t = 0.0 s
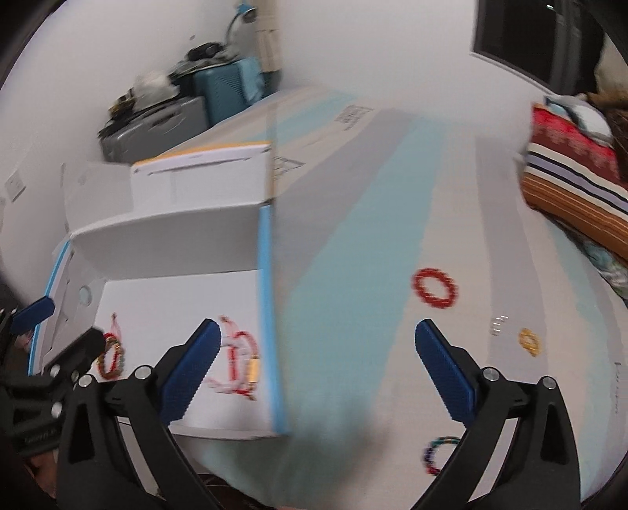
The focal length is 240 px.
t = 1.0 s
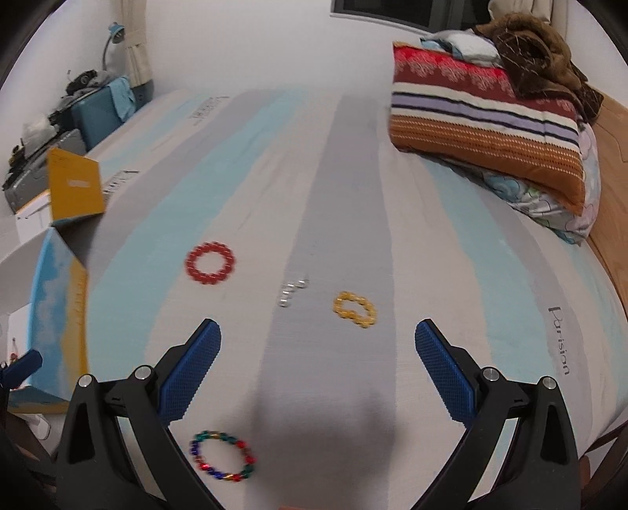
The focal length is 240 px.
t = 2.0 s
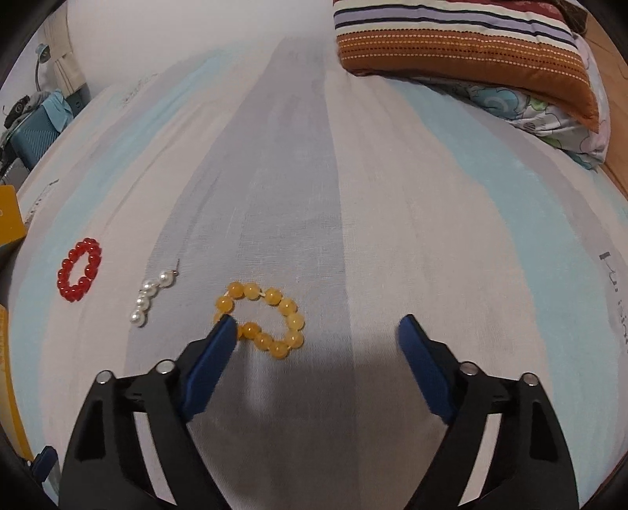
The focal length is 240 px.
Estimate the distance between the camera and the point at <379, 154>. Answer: Estimated at 0.232 m.
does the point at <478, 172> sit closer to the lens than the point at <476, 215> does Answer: no
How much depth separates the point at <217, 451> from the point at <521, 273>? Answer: Estimated 0.057 m.
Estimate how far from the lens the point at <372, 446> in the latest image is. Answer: Maybe 0.095 m.
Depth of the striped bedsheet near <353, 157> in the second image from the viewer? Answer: The camera is 0.582 m from the striped bedsheet near <353, 157> in the second image.
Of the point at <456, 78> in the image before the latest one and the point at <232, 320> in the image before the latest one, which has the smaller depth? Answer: The point at <232, 320> in the image before the latest one is in front.
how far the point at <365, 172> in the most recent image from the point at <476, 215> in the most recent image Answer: Somewhere around 0.110 m.
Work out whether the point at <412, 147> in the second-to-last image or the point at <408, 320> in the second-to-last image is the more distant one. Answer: the point at <412, 147> in the second-to-last image
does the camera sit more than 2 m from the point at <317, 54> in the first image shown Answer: no
